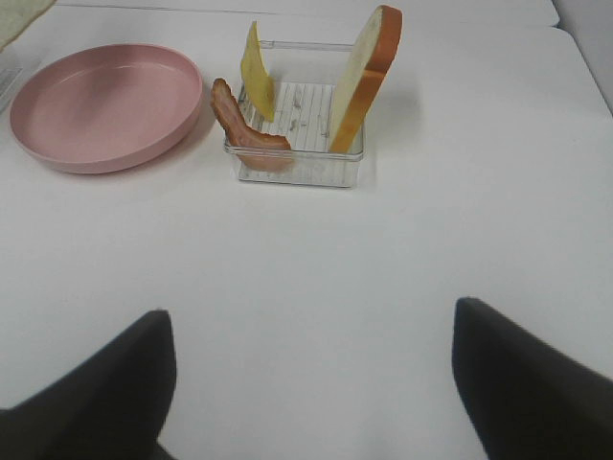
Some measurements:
Only counting the approach direction, the bacon strip at <241, 134> is forward of the fingertip plane by three hundred fifty-three millimetres.
Along where the gripper points, the separation between its tips and the bread at <374, 53> is three hundred thirty-seven millimetres.
The lateral correction needed for the bread at <374, 53> is to the right.
Relative to the jaws, the side-to-side position of the bacon strip at <241, 134> is fifty-four millimetres left.
